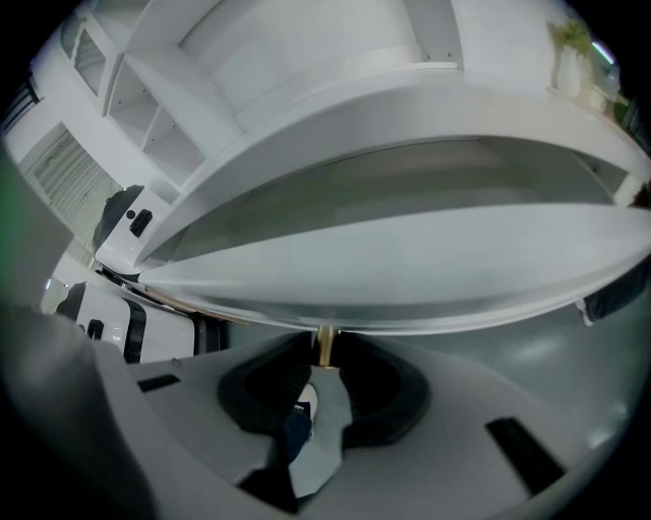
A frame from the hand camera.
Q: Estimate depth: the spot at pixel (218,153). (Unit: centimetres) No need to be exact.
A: Somewhere near 38 centimetres.
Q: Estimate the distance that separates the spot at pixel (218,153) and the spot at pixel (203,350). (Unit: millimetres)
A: Roughly 1107 millimetres.
